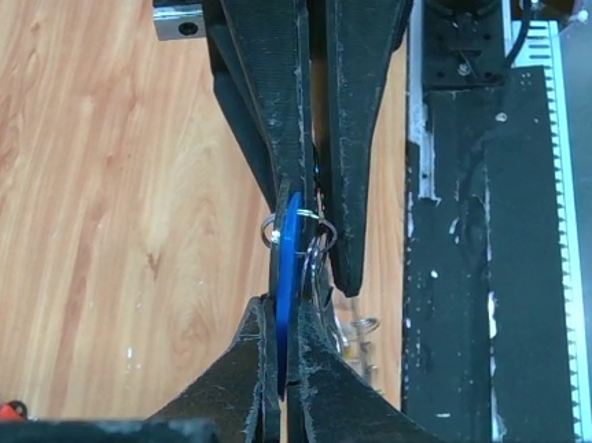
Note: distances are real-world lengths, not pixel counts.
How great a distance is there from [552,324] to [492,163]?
13.7 cm

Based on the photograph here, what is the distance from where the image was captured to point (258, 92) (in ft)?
0.440

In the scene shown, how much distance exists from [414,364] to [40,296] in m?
0.309

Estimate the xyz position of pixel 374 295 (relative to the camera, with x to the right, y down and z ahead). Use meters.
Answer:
(0.061, 0.058, 0.463)

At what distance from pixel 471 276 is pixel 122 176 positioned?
12.13 inches

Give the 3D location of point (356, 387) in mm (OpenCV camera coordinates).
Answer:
(9, 26, 93)

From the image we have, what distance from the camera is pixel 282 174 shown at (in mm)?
138

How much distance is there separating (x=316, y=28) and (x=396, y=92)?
40.9 centimetres

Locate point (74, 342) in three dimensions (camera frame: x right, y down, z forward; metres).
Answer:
(-0.179, 0.098, 0.473)

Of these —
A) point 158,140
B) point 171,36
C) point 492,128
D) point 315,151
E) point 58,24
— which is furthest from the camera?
point 58,24

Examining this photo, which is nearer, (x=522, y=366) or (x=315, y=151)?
(x=315, y=151)

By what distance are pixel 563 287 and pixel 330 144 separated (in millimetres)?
369

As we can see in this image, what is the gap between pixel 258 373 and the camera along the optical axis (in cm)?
9.6

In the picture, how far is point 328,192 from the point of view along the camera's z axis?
0.475ft

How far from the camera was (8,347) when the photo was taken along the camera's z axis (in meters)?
0.477

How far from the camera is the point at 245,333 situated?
11.9 cm

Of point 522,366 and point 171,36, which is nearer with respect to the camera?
point 171,36

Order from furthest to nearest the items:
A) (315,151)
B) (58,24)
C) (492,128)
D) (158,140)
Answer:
(58,24) → (158,140) → (492,128) → (315,151)

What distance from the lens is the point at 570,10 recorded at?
53.5cm

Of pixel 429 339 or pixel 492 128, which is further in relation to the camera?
pixel 492 128

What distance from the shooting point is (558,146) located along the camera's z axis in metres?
0.490

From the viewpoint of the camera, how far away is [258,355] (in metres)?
0.106

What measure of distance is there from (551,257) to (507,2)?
0.244 metres
